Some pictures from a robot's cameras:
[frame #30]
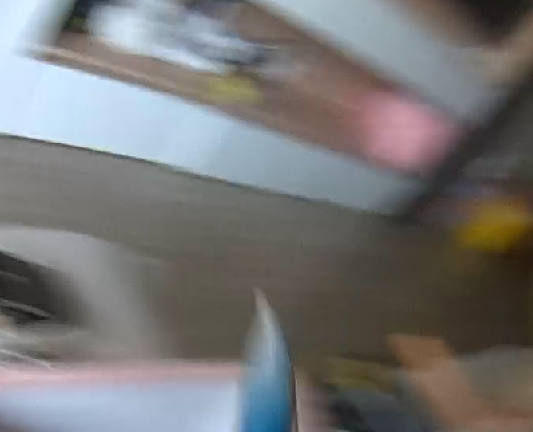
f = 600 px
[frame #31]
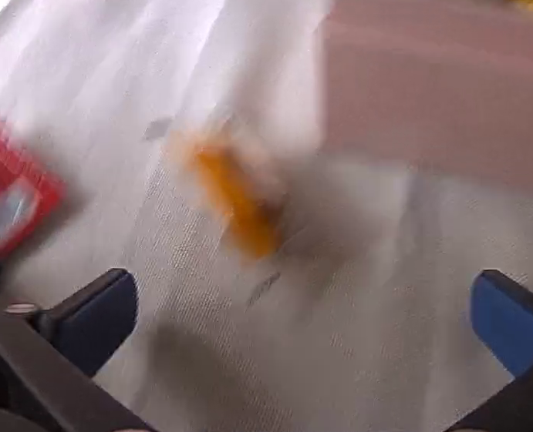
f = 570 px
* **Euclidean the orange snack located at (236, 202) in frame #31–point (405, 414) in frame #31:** 0.07 m
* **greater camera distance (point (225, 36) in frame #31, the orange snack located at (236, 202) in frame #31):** Point (225, 36) in frame #31
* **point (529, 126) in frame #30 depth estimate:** 2.66 m
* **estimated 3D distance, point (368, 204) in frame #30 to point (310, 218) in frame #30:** 0.42 m
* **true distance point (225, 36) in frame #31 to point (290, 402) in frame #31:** 0.16 m
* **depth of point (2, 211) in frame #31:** 0.19 m
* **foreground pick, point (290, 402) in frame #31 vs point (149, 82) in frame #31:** Point (290, 402) in frame #31
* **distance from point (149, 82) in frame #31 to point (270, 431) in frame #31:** 0.15 m
